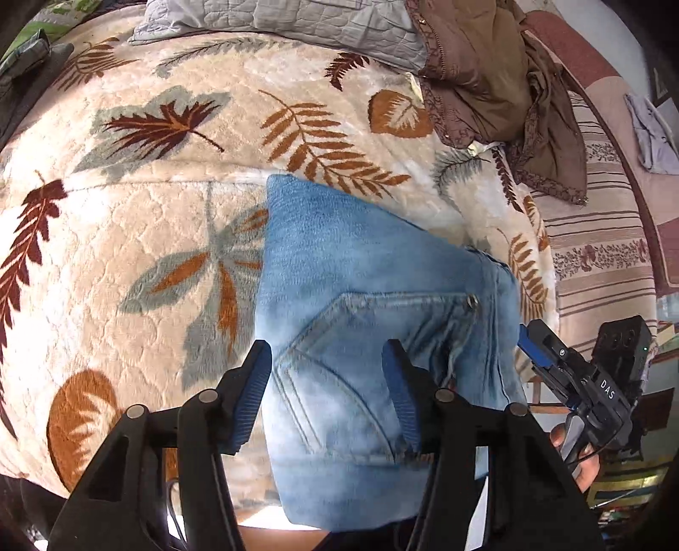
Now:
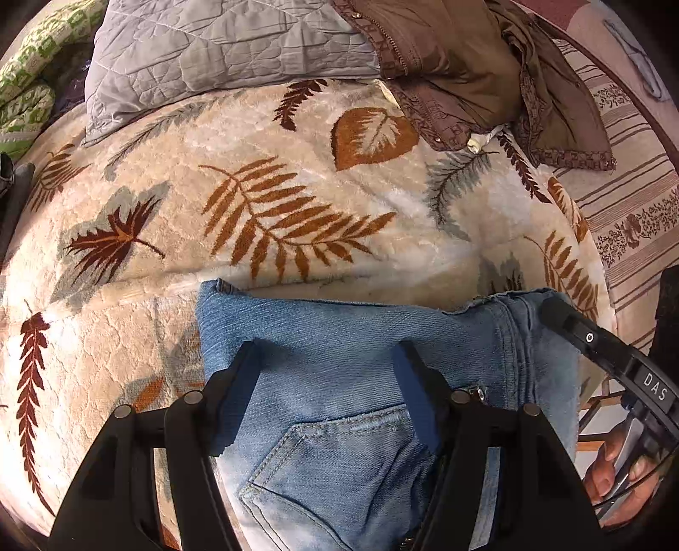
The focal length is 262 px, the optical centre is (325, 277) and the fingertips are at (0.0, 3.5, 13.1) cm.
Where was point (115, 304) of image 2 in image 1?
[165, 179]
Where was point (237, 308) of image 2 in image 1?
[322, 193]
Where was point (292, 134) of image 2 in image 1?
[339, 93]
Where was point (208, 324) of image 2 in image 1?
[289, 201]
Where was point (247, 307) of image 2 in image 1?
[330, 194]
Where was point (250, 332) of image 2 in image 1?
[331, 213]
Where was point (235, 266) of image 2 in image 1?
[295, 174]
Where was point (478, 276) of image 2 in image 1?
[462, 240]
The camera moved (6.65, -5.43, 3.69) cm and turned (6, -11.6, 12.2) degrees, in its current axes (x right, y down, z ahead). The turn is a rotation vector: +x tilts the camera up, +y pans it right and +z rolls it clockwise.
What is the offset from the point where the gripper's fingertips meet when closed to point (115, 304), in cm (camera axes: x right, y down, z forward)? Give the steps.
Match in image 1: (165, 179)
Lens distortion: too large to triangulate
Depth ≈ 15.6 cm
Right of the camera ≈ -16.6 cm
Down from the camera ≈ 2.1 cm
From the fingertips = (right, down, depth) - fingertips = (-16.6, 2.1, 15.6) - (0.0, 3.5, 13.1) = (-16.6, -1.4, 2.5) cm
Between the fingers? no
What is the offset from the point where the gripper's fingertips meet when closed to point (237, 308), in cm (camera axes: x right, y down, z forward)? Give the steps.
Match in image 1: (322, 193)
Lens distortion: small
Corrected for the turn = (322, 193) rotated by (-6, 11.6, -12.2) degrees = (360, 218)
Shift in x = 360 - 237 = 123 px
Pixels from centre = 360 - 325 = 35 px
Depth = (focal length × move right - pixels from centre × move ahead) / shift = (262 × 6.65 - 35 × 3.69) / 123 = (1742.3 - 129.15) / 123 = 1613.15 / 123 = 13.1 cm
Right of the camera ≈ -4.6 cm
Down from the camera ≈ 1.7 cm
From the fingertips = (right, down, depth) - fingertips = (-4.6, 1.7, 13.1) - (0.0, 3.5, 13.1) = (-4.6, -1.8, 0.0) cm
Between the fingers? maybe
